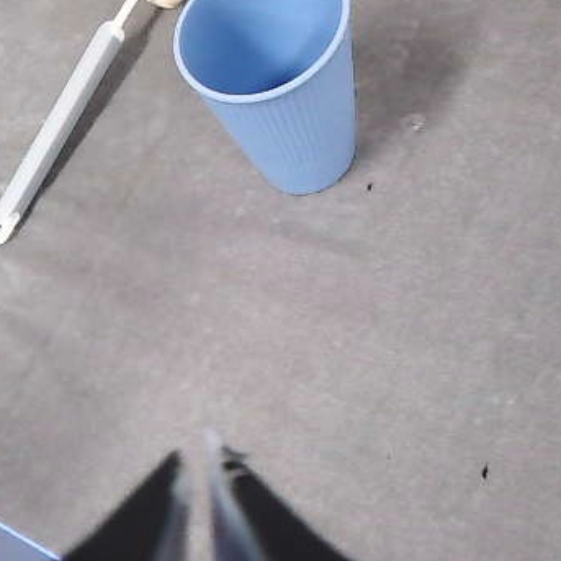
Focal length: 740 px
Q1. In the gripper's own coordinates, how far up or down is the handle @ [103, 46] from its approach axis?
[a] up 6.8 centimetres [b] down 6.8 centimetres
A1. a

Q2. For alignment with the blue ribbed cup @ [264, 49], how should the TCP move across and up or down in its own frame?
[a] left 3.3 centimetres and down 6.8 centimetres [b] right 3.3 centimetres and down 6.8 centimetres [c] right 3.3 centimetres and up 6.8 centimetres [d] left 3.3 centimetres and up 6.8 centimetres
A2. c

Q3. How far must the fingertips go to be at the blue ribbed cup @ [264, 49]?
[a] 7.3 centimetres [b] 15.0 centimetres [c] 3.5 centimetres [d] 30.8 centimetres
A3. d

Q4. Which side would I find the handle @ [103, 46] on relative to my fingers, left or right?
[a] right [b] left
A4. b

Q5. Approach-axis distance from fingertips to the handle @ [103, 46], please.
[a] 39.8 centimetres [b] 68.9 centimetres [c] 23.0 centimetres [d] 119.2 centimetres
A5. a

